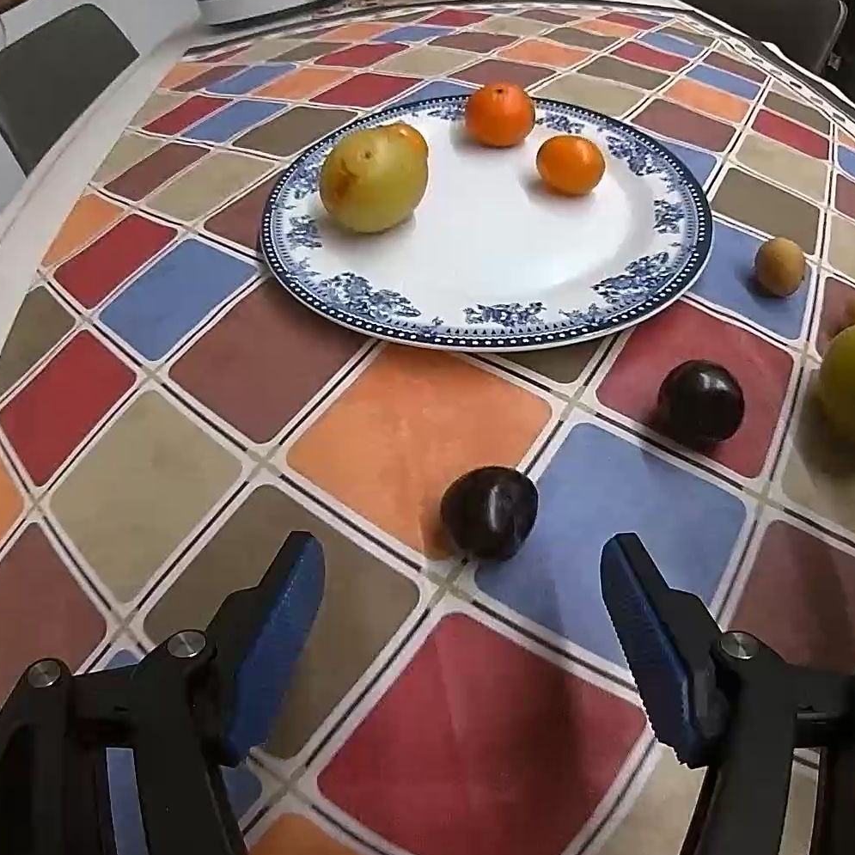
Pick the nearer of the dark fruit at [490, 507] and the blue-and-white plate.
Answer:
The dark fruit
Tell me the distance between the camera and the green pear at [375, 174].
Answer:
20.1 centimeters
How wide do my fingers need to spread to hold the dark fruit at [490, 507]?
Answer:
2.5 centimeters
